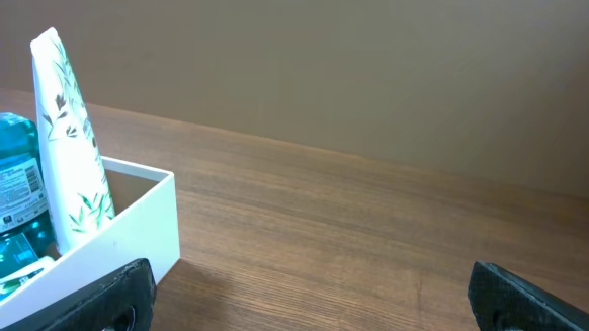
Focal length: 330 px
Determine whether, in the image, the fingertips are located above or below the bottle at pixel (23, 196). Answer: Below.
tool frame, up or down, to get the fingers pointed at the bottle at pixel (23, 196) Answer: Down.
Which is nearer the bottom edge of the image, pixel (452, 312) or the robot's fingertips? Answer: Pixel (452, 312).
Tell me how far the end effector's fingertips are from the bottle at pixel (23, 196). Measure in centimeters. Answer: About 32.8 cm.
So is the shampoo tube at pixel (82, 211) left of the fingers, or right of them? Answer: Left.
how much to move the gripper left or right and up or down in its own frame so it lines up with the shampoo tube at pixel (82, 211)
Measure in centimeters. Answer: Left 19.4 cm, down 7.9 cm.
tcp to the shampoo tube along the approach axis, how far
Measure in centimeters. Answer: About 14.8 cm.
